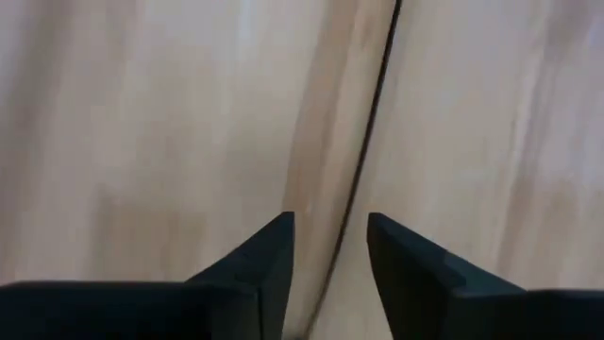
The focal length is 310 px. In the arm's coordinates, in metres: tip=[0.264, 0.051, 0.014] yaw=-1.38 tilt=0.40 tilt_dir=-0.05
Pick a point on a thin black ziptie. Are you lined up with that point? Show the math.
Thin black ziptie: pixel (373, 112)
Going straight down, the gripper lands at: (326, 221)
Gap right in the picture ≈ 0.021 m
Gap up in the picture ≈ 0.045 m
Picture right, in the arm's axes = (cos(yaw), sin(yaw)) = (cos(-1.38), sin(-1.38)) = (0.190, -0.982)
Picture up, in the arm's axes = (-sin(yaw), cos(yaw)) = (0.982, 0.190)
Move = gap right × picture right + gap up × picture up = 0.021 × (0.190, -0.982) + 0.045 × (0.982, 0.190) = (0.048, -0.012) m
Goal = tip + move = (0.264, 0.051) + (0.048, -0.012) = (0.312, 0.039) m
Length of the move = √(0.048² + (-0.012)²) = 0.049 m
Lined up (within 0.02 m)? 0.049 ≥ 0.02, so no
